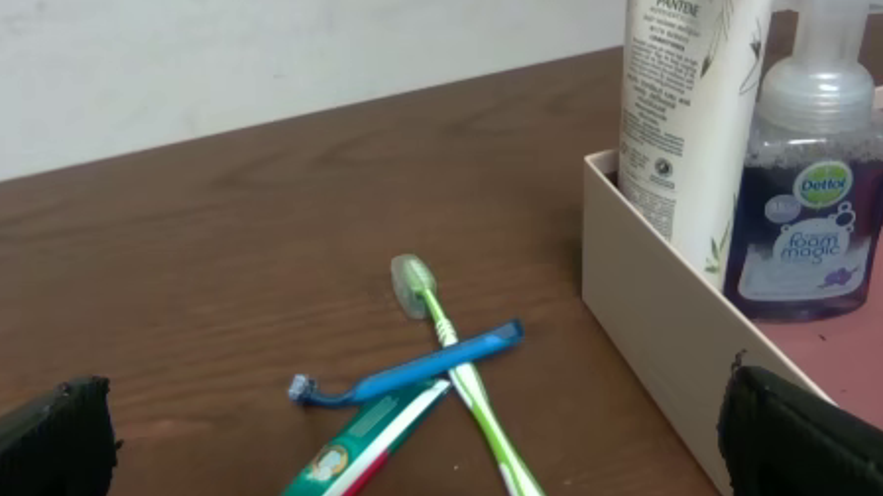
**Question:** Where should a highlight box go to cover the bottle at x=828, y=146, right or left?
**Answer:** right

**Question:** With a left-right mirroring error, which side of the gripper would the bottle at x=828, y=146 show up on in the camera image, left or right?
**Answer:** left

